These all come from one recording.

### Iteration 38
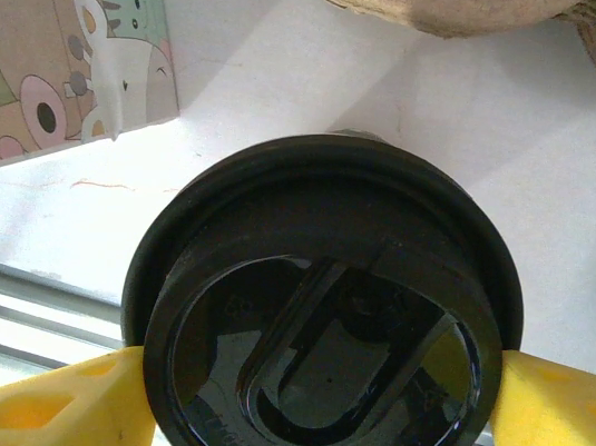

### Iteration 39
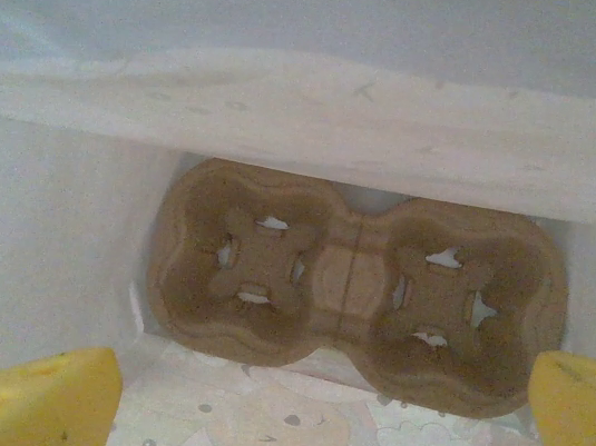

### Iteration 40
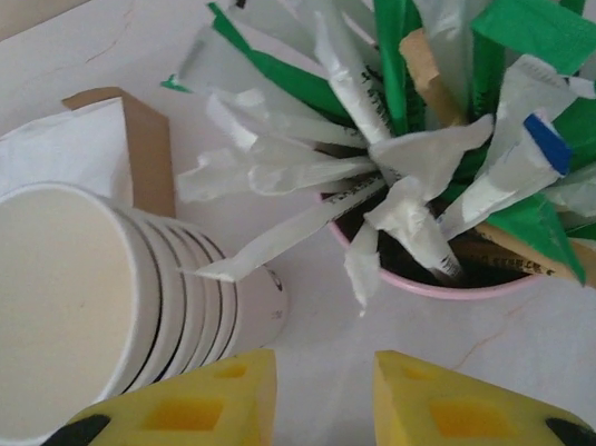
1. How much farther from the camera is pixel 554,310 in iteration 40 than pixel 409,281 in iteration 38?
0.191 meters.
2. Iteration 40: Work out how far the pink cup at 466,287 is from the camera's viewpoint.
0.153 meters.
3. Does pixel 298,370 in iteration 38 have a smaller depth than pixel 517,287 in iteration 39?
Yep.
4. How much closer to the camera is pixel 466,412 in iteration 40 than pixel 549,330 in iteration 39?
0.145 meters.
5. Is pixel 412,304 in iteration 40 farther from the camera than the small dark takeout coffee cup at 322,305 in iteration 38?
Yep.
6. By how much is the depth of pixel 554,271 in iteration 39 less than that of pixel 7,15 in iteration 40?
0.247 meters.
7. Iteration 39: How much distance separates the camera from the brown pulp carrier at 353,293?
0.227 meters.
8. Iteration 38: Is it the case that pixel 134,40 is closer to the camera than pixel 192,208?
Nope.
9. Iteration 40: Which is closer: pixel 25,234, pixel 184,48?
Pixel 25,234.
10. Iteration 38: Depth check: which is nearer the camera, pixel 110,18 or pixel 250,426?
Pixel 250,426.
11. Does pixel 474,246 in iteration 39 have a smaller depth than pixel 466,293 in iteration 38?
Nope.
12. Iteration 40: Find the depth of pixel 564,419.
0.062 meters.
